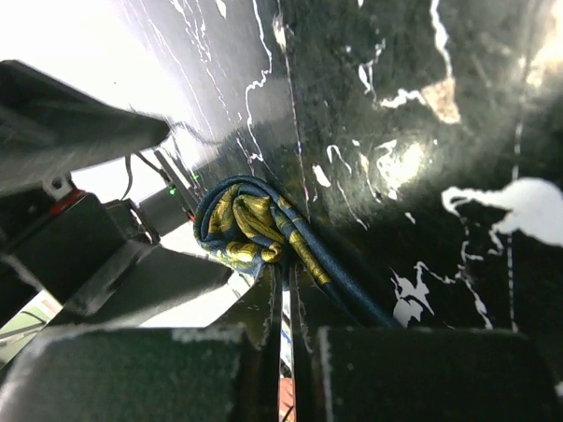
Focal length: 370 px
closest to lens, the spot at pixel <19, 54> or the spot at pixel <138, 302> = spot at pixel <138, 302>
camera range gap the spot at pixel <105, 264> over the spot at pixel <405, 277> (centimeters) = 12.6
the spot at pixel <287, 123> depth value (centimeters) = 9.5
